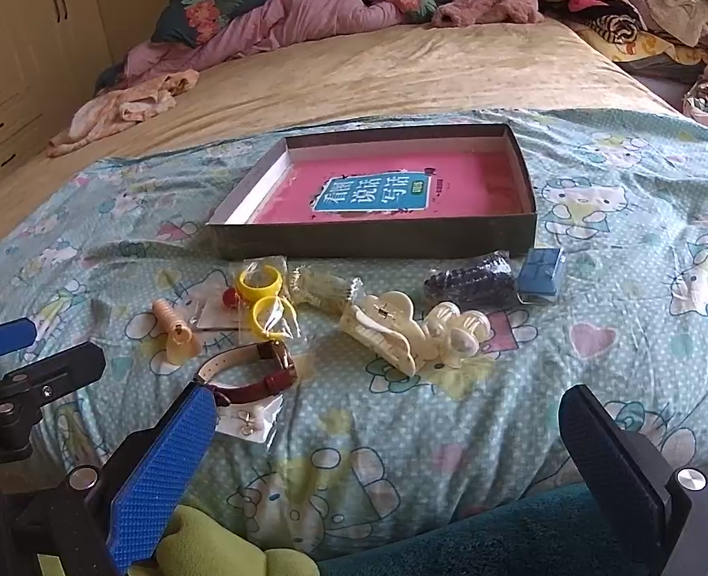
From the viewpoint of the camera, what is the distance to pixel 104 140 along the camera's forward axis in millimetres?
985

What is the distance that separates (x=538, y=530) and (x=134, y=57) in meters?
1.775

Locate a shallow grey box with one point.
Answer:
(379,240)

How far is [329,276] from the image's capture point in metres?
0.347

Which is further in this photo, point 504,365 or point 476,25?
point 476,25

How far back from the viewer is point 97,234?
53.6 cm

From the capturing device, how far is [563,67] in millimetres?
796

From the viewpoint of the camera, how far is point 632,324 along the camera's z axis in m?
0.261

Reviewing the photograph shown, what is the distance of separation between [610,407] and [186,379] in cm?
31.1

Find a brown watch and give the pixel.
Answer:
(255, 374)

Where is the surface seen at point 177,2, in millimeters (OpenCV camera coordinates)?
(-715, -1092, 1264)

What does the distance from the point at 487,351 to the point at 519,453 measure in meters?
0.079

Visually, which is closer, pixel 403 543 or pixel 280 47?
pixel 403 543

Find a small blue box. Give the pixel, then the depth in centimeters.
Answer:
(540,271), 29.9 centimeters

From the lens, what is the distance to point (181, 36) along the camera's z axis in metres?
1.304

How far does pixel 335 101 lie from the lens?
75.9 cm

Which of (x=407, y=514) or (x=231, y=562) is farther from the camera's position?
(x=407, y=514)

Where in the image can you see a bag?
[265,295]

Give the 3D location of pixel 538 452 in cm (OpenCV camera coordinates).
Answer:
(11.3, 10.4, 23.1)

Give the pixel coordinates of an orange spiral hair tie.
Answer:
(176, 336)

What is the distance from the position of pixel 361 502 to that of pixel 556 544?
5.08 inches

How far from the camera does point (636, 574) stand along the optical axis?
128 millimetres
